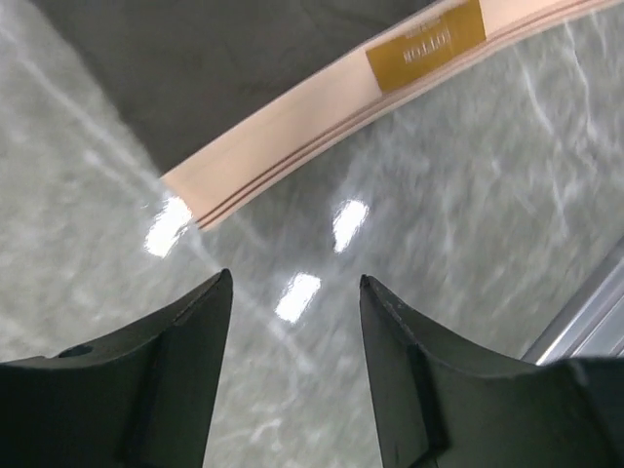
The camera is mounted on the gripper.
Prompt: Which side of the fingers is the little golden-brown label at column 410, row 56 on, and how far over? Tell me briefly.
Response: For the little golden-brown label at column 410, row 56: 5.4 centimeters to the right.

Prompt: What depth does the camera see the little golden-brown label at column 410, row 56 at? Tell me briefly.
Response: About 18.9 centimeters from the camera.

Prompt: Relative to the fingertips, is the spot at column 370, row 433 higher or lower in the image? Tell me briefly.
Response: The spot at column 370, row 433 is lower in the image.

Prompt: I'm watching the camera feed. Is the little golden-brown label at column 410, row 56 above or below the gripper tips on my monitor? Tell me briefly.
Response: The little golden-brown label at column 410, row 56 appears above the gripper tips in the photo.

